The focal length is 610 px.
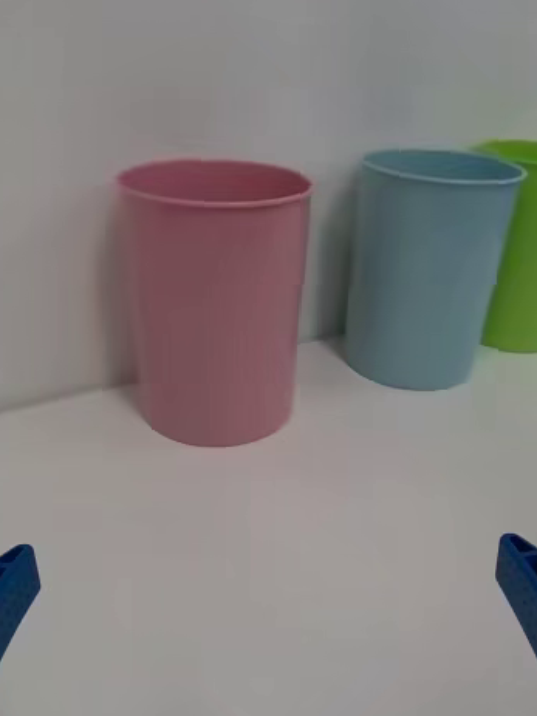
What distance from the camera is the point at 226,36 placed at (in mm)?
547

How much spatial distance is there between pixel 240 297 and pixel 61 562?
0.779 feet

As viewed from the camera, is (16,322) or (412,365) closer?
(16,322)

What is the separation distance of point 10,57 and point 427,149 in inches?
16.91

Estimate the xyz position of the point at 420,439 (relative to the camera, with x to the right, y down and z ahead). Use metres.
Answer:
(0.144, 0.078, 0.575)

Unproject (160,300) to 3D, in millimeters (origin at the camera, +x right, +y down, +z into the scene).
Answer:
(-87, -46, 493)

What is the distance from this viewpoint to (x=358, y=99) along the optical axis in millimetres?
638

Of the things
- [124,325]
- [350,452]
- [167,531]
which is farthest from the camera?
[124,325]

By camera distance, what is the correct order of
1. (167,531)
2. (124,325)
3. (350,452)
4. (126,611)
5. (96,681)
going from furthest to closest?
(124,325) → (350,452) → (167,531) → (126,611) → (96,681)

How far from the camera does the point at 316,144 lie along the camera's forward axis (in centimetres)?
63.7

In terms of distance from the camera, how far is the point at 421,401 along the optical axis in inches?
25.13

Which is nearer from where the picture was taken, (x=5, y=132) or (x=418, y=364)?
(x=5, y=132)

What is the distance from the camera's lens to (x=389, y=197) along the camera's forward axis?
585 millimetres

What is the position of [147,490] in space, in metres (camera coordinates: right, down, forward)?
(-0.100, 0.110, 0.499)

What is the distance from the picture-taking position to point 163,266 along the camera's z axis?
47.6cm

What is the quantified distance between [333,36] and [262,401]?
35.8 centimetres

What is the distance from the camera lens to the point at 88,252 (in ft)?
1.87

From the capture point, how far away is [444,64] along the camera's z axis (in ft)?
2.20

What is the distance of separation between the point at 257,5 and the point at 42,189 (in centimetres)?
24.9

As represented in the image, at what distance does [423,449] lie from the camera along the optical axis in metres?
0.56

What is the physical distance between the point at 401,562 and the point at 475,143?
534mm

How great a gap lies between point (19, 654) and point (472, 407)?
1.550 feet

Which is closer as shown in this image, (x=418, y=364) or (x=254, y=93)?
(x=254, y=93)
